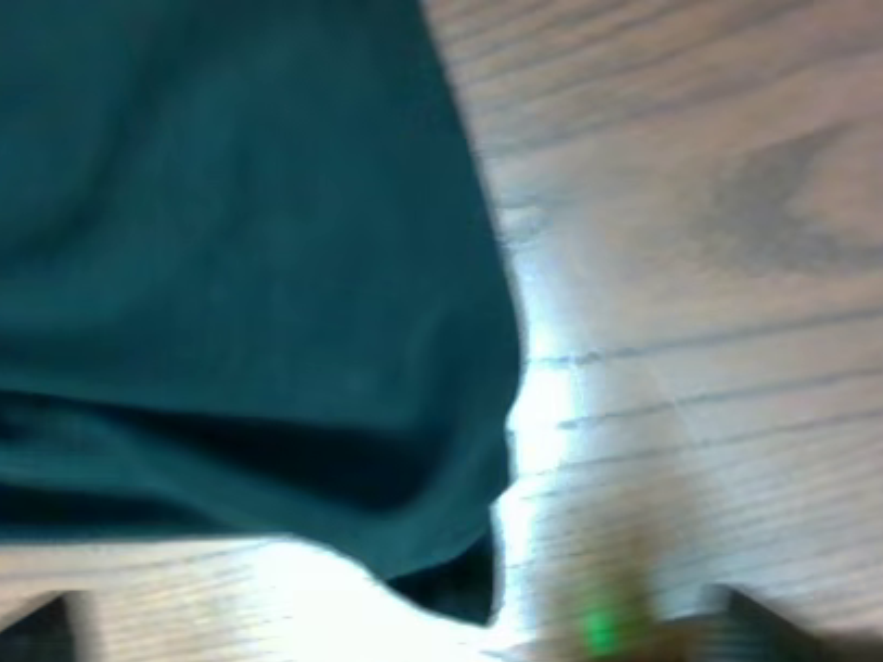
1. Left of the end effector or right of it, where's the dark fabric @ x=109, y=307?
Easy: left.
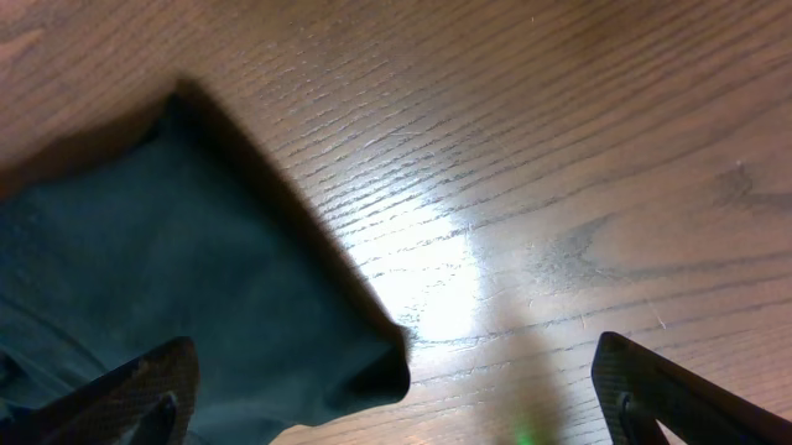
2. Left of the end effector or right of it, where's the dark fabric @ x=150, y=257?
Easy: left.
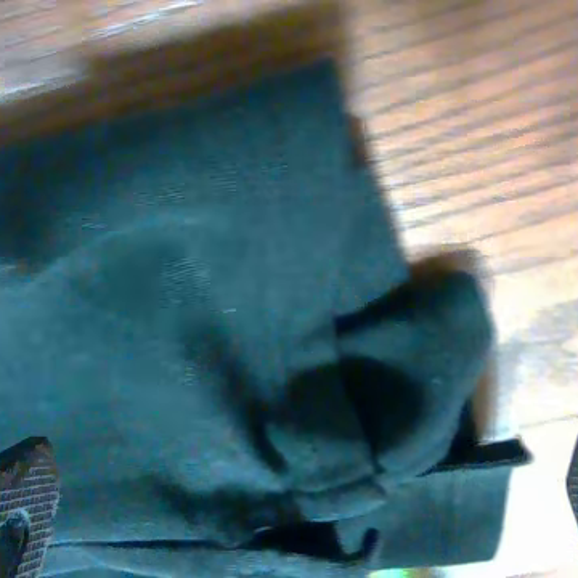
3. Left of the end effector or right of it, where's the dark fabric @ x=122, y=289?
Easy: left.
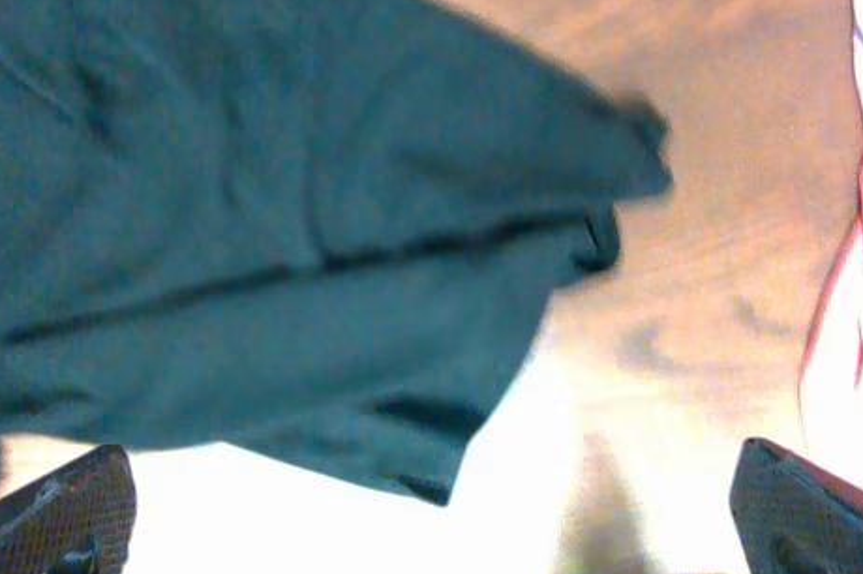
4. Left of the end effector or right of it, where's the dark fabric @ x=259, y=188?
Easy: left.
